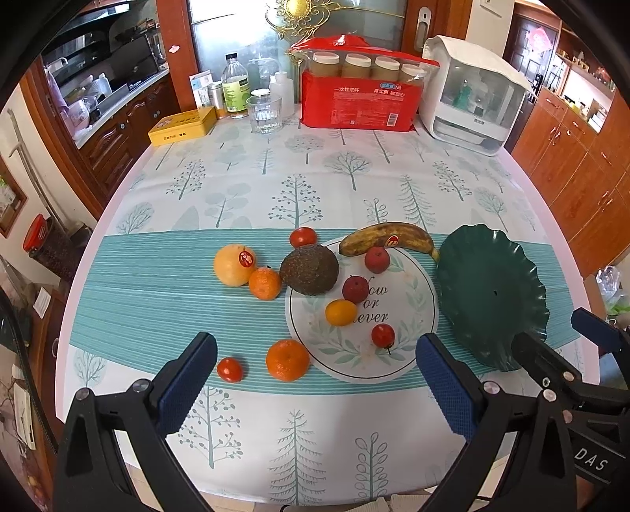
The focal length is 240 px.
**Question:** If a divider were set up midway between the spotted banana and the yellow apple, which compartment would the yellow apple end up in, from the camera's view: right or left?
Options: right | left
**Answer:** left

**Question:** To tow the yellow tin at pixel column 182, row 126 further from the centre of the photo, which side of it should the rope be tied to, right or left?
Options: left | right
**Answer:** left

